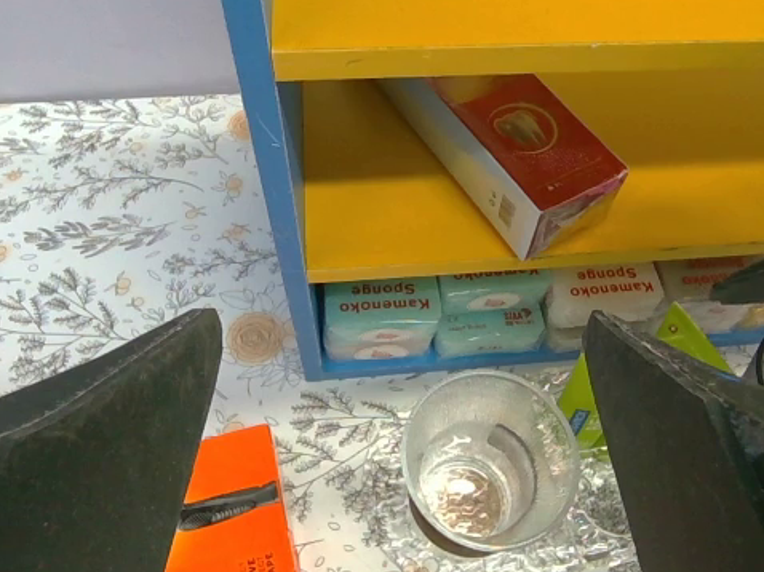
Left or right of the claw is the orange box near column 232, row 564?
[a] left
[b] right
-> a
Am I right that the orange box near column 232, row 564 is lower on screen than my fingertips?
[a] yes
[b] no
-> a
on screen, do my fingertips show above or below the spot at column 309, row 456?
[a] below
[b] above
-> b
